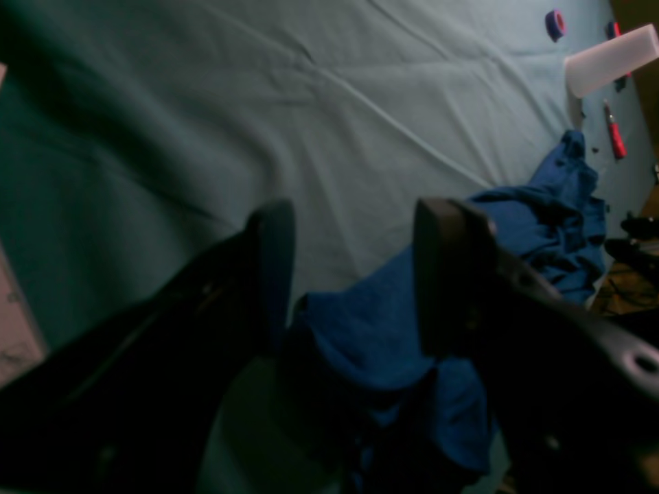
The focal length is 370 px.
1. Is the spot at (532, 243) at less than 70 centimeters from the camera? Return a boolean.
true
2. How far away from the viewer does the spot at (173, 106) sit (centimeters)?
23.1
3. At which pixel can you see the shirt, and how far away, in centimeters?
(368, 330), 26.7 centimeters
